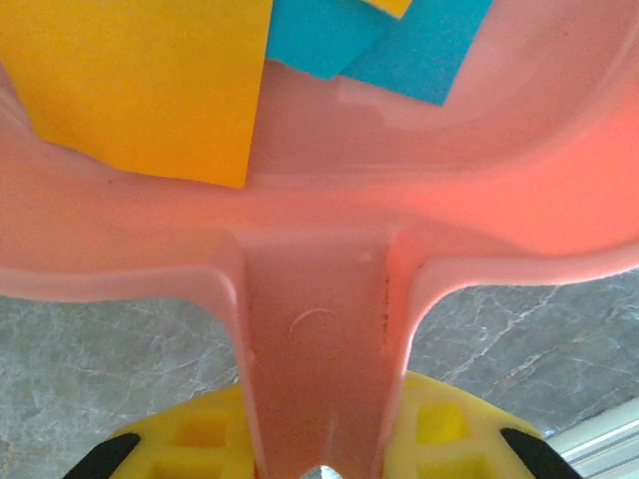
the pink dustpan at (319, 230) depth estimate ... 6.3 centimeters.
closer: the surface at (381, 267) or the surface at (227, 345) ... The surface at (381, 267).
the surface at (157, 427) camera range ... 6.6 centimeters.
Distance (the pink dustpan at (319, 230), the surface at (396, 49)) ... 3.6 centimeters.
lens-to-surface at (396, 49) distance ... 6.9 centimeters.
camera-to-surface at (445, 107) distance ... 7.8 centimeters.
